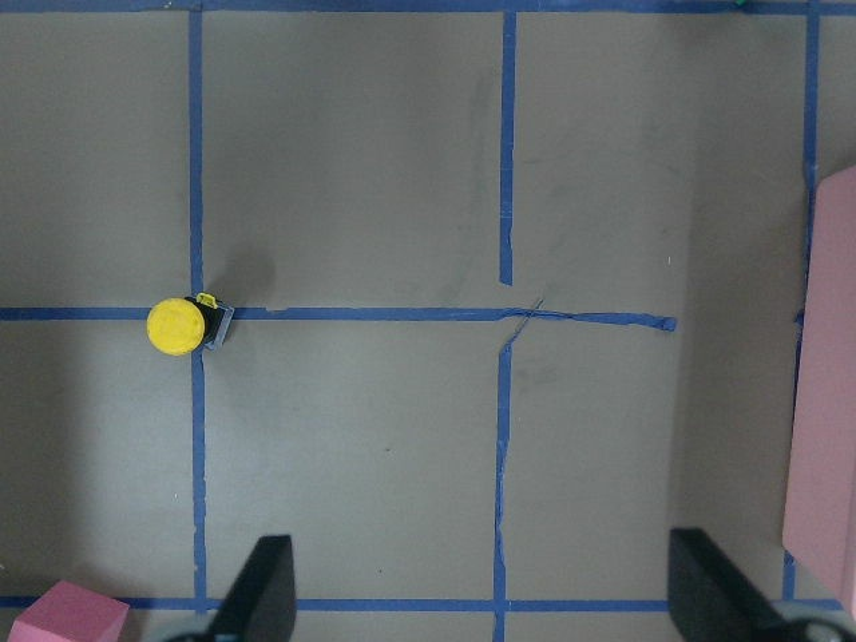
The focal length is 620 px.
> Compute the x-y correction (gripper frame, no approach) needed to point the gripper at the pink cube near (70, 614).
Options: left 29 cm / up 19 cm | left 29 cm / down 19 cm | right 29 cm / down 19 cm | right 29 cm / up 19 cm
left 29 cm / down 19 cm
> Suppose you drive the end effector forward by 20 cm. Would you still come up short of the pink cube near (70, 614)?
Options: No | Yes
Yes
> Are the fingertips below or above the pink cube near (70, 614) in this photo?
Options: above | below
above
